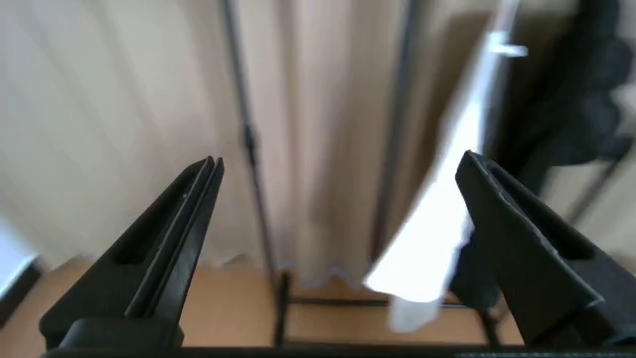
**Find the distance between pixel (179, 255) and the camera. Reply in plain English.**
Estimated at 103 mm.

**What distance is there between pixel (523, 308) and pixel (154, 233)? Reply in plain English.**
They're about 131 mm apart.

**Can you tell if pixel (523, 308) is more than 300 mm away from the camera? (yes/no)**
no

